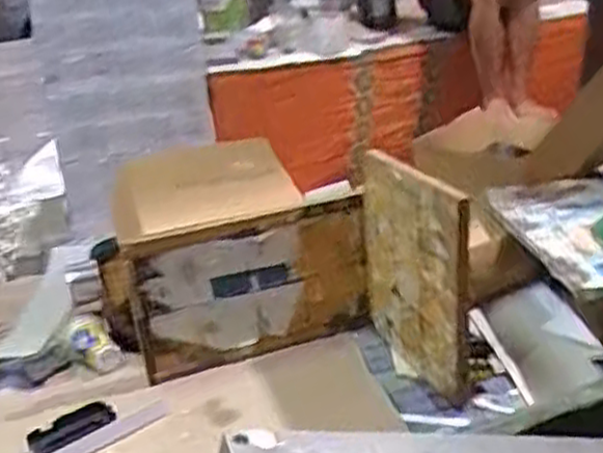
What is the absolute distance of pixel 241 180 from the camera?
4.553 ft

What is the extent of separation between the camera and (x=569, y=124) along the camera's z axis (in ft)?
4.501

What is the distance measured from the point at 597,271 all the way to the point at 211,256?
1.697 ft

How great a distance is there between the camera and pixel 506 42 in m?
2.799

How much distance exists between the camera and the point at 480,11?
2.691 metres

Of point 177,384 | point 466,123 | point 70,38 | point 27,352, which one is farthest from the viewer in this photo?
point 70,38

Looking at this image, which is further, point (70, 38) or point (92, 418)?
point (70, 38)

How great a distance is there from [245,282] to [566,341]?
1.500ft

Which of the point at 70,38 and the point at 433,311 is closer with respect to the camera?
the point at 433,311

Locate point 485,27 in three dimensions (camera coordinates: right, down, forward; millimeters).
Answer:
(626, -677, 2741)

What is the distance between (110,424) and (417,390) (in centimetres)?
40.2

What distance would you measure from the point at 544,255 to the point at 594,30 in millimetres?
695

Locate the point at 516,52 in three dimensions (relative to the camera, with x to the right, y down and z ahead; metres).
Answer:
(0.753, -0.610, 2.821)

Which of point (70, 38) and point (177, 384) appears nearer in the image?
point (177, 384)

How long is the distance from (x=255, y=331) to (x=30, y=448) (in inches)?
13.79

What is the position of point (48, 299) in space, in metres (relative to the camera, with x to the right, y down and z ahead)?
(-0.438, 0.127, 1.390)

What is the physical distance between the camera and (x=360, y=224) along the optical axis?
3.963ft

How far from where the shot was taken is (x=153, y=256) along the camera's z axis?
1124 mm

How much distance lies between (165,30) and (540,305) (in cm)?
200.3

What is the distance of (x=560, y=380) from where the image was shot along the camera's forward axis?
1.098m

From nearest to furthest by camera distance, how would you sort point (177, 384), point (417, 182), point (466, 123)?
point (417, 182) → point (177, 384) → point (466, 123)

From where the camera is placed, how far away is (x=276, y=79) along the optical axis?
289.0 cm

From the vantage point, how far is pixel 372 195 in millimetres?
1182
